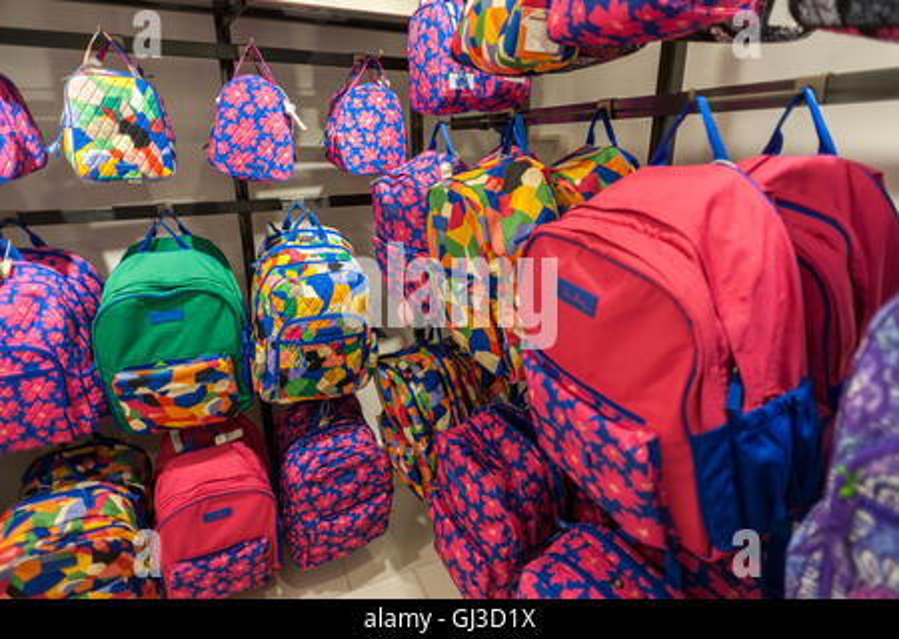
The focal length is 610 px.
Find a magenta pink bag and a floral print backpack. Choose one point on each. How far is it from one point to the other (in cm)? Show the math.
Magenta pink bag: pixel (216, 518), depth ≈ 131.3 cm
Floral print backpack: pixel (332, 482), depth ≈ 144.4 cm
Offset across the image ≈ 22.8 cm
Depth offset = 144.4 - 131.3 = 13.1 cm
Total distance = sqrt(offset across the image^2 + depth offset^2) = sqrt(22.8^2 + 13.1^2) = 26.3 cm
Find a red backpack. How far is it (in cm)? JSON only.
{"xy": [676, 356], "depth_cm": 71.8}
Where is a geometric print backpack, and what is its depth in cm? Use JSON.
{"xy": [310, 314], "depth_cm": 125.6}
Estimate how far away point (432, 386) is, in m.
1.44
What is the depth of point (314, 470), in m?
1.42
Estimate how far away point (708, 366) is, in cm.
69.8
